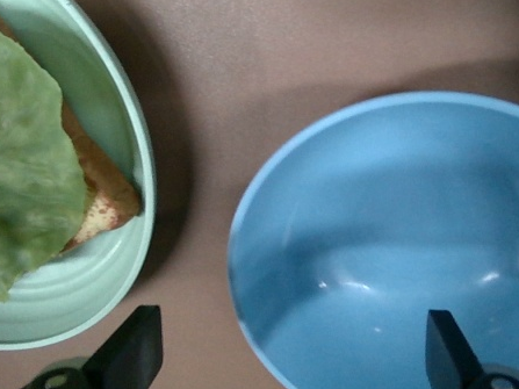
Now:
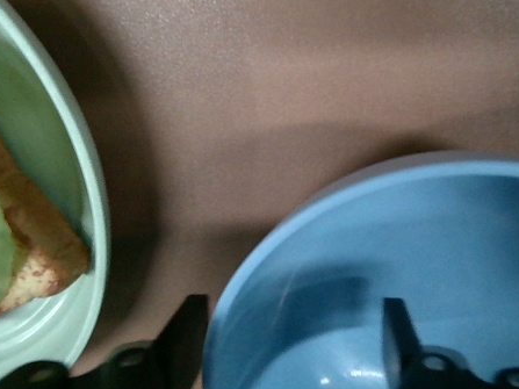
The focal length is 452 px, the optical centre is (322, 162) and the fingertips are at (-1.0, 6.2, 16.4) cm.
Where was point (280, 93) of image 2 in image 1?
[284, 61]
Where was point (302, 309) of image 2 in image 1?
[309, 239]
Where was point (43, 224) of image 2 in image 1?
[105, 173]
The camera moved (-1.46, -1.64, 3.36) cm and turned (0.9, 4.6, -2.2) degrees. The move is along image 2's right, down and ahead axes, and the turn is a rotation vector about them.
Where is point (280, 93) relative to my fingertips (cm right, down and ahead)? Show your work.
Same point in image 1: (284, 61)
Lens distortion: small
Without the rotation = (284, 61) rotated by (-0.9, -4.6, 2.2) degrees = (251, 65)
Shift in x = 251 - 280 = -29 px
Pixels from centre = 251 - 322 = -71 px
Depth = (focal length · move right - pixels from centre · move ahead) / shift = (452 · (-1.46) - (-71) · 3.36) / (-29) = (-659.92 - (-238.56)) / (-29) = -421.36 / (-29) = 14.5 cm
Right of the camera = (x - centre x) · depth / focal length = (280 - 322) · 14.5 / 452 = -1.3 cm
Down from the camera = (y - centre y) · depth / focal length = (93 - 162) · 14.5 / 452 = -2.2 cm
From the fingertips = (right, down, depth) - fingertips = (-1.3, -2.2, 14.5) - (-1.0, 6.2, 16.4) = (-0.3, -8.4, -1.9) cm
If I closed now, would that point be between the fingertips? no
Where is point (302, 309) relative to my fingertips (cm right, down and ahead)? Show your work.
Same point in image 1: (309, 239)
Lens distortion: small
Without the rotation = (309, 239) rotated by (-0.9, -4.6, 2.2) degrees = (269, 246)
Shift in y = 246 - 309 = -63 px
Pixels from centre = 246 - 162 = 84 px
Depth = (focal length · move down - pixels from centre · move ahead) / shift = (452 · (-1.64) - 84 · 3.36) / (-63) = (-741.28 - 282.24) / (-63) = -1023.52 / (-63) = 16.2 cm
Right of the camera = (x - centre x) · depth / focal length = (302 - 322) · 16.2 / 452 = -0.7 cm
Down from the camera = (y - centre y) · depth / focal length = (309 - 162) · 16.2 / 452 = 5.3 cm
From the fingertips = (right, down, depth) - fingertips = (-0.7, 5.3, 16.2) - (-1.0, 6.2, 16.4) = (0.3, -0.9, -0.2) cm
If I closed now, would that point be between the fingertips? yes
